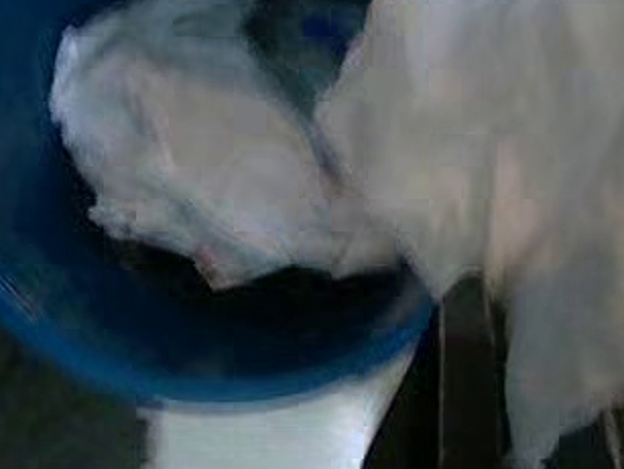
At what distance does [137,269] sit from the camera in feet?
1.804

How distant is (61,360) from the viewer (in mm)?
425

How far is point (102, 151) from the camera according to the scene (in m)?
0.536

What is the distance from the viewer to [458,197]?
11.0 cm

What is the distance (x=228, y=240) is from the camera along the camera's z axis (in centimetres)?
53.3

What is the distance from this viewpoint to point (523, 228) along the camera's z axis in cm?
10.1

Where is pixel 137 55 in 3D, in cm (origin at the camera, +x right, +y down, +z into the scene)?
(-10.9, -11.3, 53.5)

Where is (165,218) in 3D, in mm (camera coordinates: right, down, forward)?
(-91, -11, 543)

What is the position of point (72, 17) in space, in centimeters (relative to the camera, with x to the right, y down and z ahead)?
(-14.7, -13.5, 52.9)

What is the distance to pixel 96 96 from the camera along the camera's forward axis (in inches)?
21.02

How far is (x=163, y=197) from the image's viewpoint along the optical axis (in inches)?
21.15

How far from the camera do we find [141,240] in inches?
21.83
